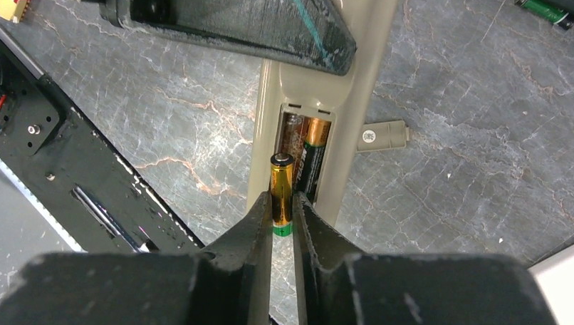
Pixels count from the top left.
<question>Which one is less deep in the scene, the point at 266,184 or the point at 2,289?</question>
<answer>It's the point at 266,184.</answer>
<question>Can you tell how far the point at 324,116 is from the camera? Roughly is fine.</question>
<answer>Maybe 130 millimetres.</answer>
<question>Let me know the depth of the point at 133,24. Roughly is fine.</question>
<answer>Roughly 105 millimetres.</answer>
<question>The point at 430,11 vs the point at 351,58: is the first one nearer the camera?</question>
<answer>No.</answer>
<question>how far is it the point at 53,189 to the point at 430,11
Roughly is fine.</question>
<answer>Roughly 423 millimetres.</answer>
